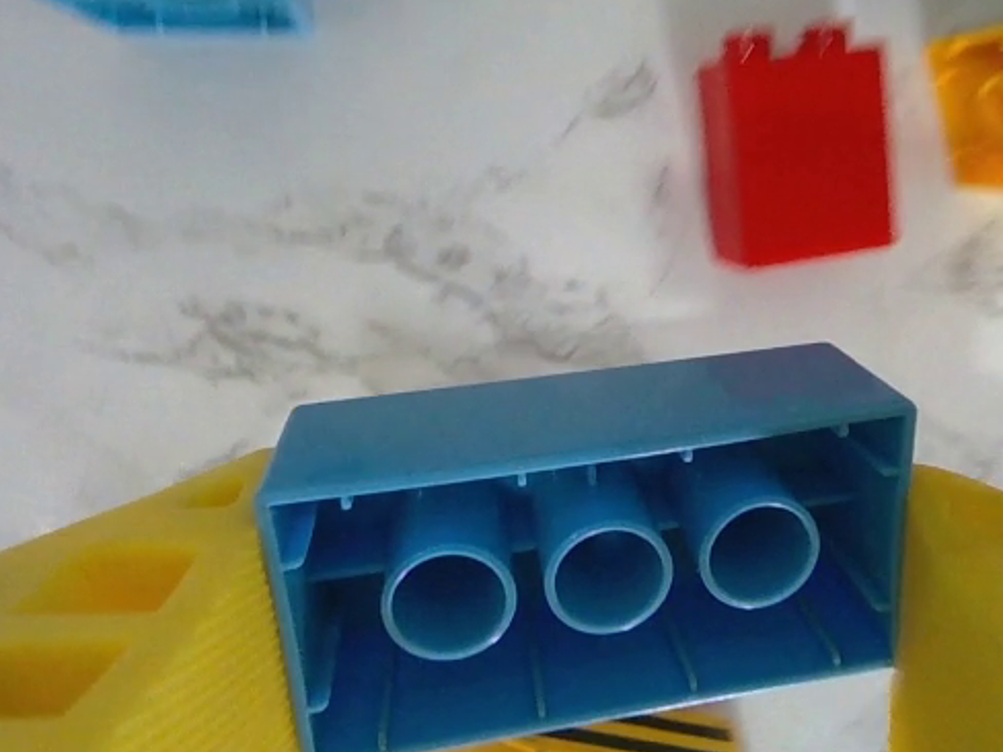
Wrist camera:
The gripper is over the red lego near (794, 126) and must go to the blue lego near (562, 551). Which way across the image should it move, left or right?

left

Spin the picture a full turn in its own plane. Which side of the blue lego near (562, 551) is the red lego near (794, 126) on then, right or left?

right

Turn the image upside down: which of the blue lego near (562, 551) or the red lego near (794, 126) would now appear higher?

the blue lego

